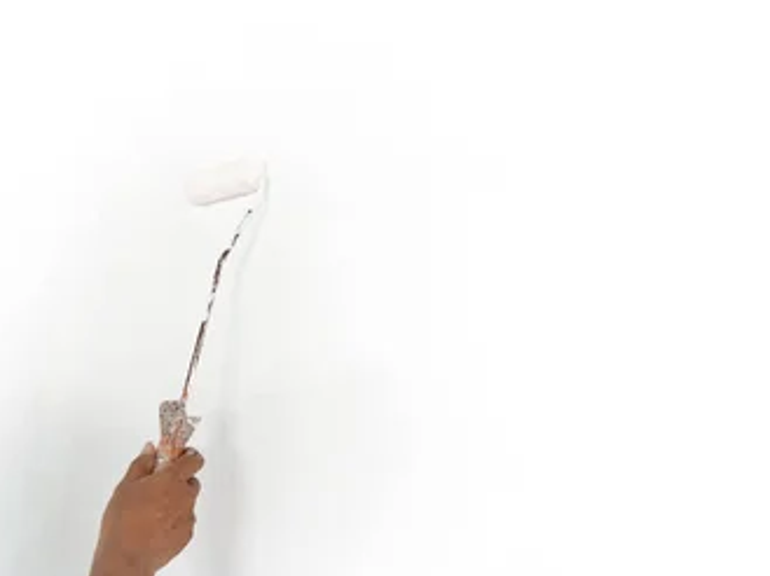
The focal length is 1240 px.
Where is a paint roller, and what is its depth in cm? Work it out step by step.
Location: (209, 195)
Endpoints: (167, 460), (239, 160)
Size in pixels = √((239 − 167)² + (460 − 160)²) = 309 px
Real size ≈ 26.0 cm
Distance from the camera = focal length × real size ÷ size in pixels = 1240 × 26.0 ÷ 309 = 104.3 cm
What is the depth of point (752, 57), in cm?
87.7
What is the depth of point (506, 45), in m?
0.954
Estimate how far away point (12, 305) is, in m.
1.046
